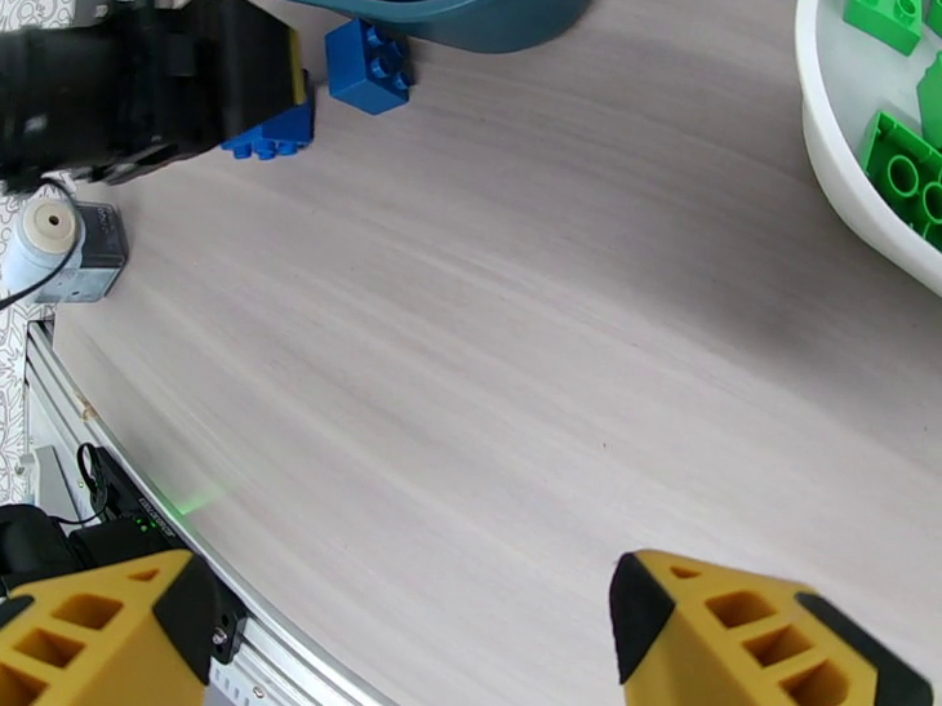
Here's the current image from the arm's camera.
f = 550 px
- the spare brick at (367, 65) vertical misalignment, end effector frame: Up 8.3cm.
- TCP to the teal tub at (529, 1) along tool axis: 11.1cm.
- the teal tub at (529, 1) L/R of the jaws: Right.
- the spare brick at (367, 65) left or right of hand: Left.
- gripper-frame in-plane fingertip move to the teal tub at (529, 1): Right 3.0cm / up 10.5cm.
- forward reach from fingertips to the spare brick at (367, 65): 16.5cm.
